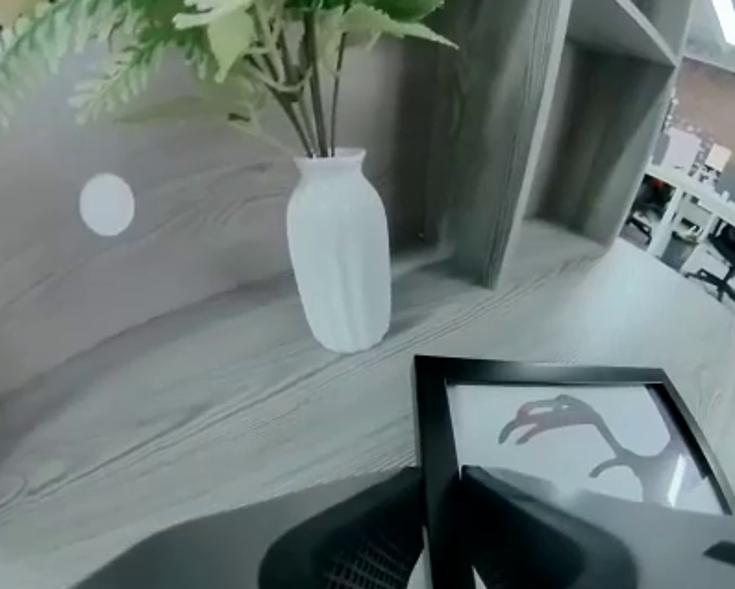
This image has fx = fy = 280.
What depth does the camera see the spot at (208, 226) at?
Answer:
24.3 centimeters
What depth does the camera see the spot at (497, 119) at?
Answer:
18.8 centimeters
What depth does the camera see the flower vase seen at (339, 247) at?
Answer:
15.5 centimeters
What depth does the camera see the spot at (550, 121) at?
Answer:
31.1 centimeters
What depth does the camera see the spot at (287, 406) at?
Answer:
17.3 centimeters
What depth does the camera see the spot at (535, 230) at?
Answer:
35.6 centimeters
